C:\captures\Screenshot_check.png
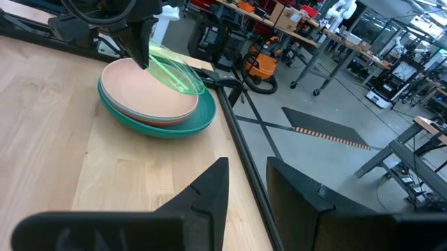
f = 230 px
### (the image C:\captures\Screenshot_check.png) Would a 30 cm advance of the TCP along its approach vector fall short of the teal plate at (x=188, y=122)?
Yes.

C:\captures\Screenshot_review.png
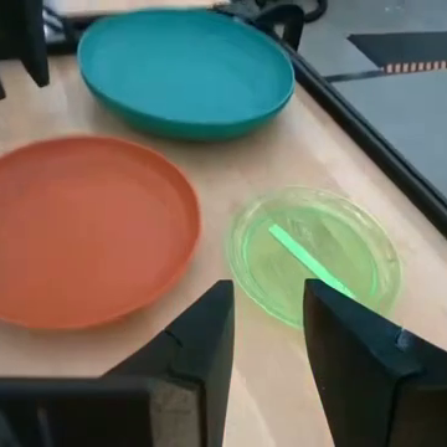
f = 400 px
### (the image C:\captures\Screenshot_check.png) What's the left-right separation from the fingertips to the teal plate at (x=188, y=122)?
8.6 cm left.

